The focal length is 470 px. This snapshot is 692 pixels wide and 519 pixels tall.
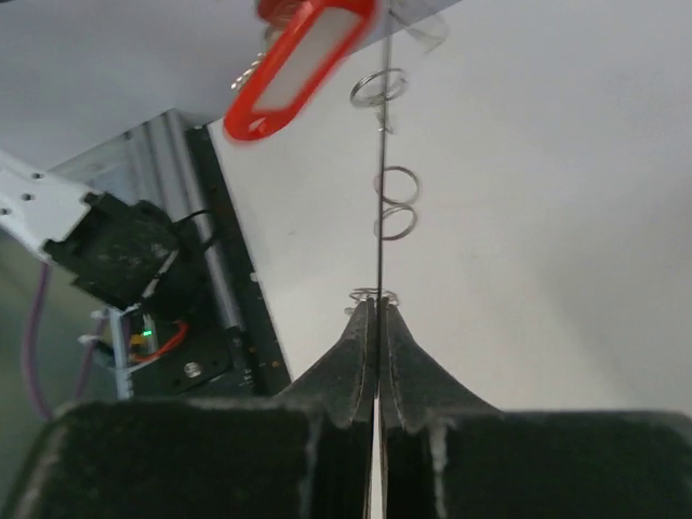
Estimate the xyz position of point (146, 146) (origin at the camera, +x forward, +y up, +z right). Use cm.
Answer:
(64.7, 15.2, -26.6)

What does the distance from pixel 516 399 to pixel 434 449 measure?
36.7 cm

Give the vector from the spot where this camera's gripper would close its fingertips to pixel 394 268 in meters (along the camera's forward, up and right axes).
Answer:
(0.302, 0.008, 0.037)

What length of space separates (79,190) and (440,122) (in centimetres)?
36.3

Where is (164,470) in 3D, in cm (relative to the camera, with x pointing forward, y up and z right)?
(3.2, -1.4, -1.2)

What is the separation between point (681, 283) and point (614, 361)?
0.299 feet

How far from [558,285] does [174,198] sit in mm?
445

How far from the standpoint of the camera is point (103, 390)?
1.565 ft

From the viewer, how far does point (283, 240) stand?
1.662 ft

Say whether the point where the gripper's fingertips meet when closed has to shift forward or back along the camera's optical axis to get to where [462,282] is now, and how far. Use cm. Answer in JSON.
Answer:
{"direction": "forward", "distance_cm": 27.5}

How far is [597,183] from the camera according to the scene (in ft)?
1.420

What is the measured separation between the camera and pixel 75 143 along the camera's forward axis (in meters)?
0.664

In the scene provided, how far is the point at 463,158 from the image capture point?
1.614ft

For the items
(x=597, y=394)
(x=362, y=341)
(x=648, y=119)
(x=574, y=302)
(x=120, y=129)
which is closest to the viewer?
(x=362, y=341)

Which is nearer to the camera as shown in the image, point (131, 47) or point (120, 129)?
point (131, 47)

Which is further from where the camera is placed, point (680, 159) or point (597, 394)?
point (680, 159)

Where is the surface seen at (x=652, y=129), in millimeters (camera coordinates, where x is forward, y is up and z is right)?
(442, 131, 308)

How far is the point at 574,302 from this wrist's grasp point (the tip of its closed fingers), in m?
0.302

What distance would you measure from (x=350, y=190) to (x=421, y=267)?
12.7 centimetres

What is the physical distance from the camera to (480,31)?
58.0cm

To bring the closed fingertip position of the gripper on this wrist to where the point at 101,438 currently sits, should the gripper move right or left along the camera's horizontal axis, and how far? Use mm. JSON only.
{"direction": "left", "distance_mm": 27}

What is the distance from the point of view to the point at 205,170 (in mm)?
607

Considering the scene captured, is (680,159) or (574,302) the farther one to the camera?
(680,159)

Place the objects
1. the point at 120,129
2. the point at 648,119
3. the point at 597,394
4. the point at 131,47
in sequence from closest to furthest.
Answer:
1. the point at 597,394
2. the point at 648,119
3. the point at 131,47
4. the point at 120,129

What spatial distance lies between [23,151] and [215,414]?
2.493 feet

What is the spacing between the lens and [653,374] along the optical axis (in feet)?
1.120

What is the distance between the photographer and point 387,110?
0.558m
